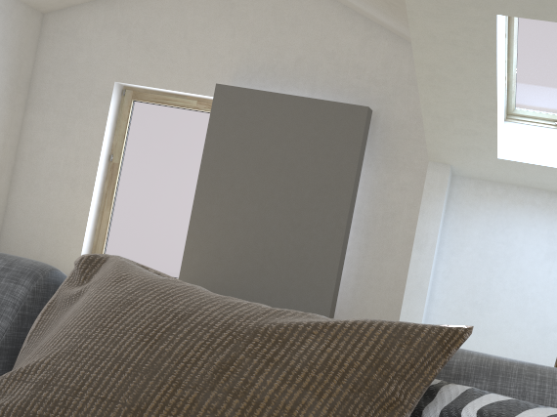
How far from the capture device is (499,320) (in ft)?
24.2

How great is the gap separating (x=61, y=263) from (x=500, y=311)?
4.85 m

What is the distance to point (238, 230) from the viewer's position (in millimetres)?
8778

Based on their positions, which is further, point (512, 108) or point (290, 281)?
point (290, 281)

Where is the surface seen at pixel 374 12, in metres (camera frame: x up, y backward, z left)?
(1.88, -8.34, -0.92)

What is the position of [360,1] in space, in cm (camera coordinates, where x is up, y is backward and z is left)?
(196, -827, -78)

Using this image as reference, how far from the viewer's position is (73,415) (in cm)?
92

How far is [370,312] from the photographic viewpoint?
28.2 feet

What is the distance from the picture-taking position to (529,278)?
7.32 meters

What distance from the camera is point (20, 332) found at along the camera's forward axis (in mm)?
1230

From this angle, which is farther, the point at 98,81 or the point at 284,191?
the point at 98,81

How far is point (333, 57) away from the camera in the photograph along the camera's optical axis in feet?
29.4

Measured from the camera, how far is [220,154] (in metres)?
8.92

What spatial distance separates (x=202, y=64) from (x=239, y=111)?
0.86 m

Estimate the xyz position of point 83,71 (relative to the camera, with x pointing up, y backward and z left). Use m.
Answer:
(1.47, -9.86, 2.07)

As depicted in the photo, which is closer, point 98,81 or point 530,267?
point 530,267

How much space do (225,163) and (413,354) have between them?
26.2ft

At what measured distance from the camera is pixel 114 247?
9.78m

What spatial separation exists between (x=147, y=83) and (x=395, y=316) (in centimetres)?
365

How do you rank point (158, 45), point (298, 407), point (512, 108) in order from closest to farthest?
point (298, 407)
point (512, 108)
point (158, 45)

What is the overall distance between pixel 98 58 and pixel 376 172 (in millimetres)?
3344

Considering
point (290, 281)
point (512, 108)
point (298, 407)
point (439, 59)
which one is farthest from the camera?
point (290, 281)

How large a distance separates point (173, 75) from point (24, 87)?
1.68 meters
